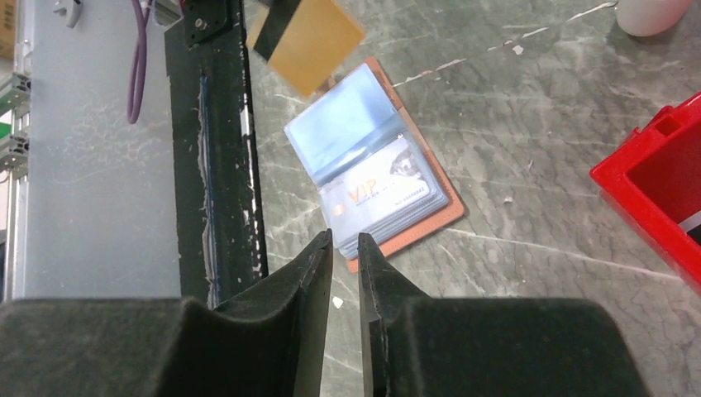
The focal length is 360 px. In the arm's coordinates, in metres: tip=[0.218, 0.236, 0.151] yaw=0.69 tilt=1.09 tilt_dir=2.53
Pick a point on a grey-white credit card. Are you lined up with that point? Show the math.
Grey-white credit card: at (383, 185)
Going straight down, the gripper lands at: (436, 247)
Error right in the picture ≈ -0.036 m
Error up in the picture ≈ 0.048 m
Picture right, in the arm's axes = (cos(yaw), sin(yaw)) = (cos(0.69), sin(0.69)) = (0.771, 0.637)
Picture up, in the arm's axes = (-sin(yaw), cos(yaw)) = (-0.637, 0.771)
Move = error right × picture right + error up × picture up = -0.036 × (0.771, 0.637) + 0.048 × (-0.637, 0.771) = (-0.058, 0.014) m
New position = tip + move = (0.218, 0.236) + (-0.058, 0.014) = (0.160, 0.250) m
Distance to move = √((-0.058)² + 0.014²) = 0.060 m
Lined up (within 0.02 m)? 0.060 ≥ 0.02, so no
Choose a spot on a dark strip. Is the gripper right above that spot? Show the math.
Dark strip: at (278, 21)
Going straight down, the gripper lands at: (436, 247)
Error right in the picture ≈ -0.048 m
Error up in the picture ≈ 0.124 m
Picture right, in the arm's axes = (cos(yaw), sin(yaw)) = (cos(0.69), sin(0.69)) = (0.771, 0.637)
Picture up, in the arm's axes = (-sin(yaw), cos(yaw)) = (-0.637, 0.771)
Move = error right × picture right + error up × picture up = -0.048 × (0.771, 0.637) + 0.124 × (-0.637, 0.771) = (-0.116, 0.065) m
New position = tip + move = (0.218, 0.236) + (-0.116, 0.065) = (0.102, 0.301) m
Distance to move = √((-0.116)² + 0.065²) = 0.133 m
Lined up (within 0.02 m)? 0.133 ≥ 0.02, so no
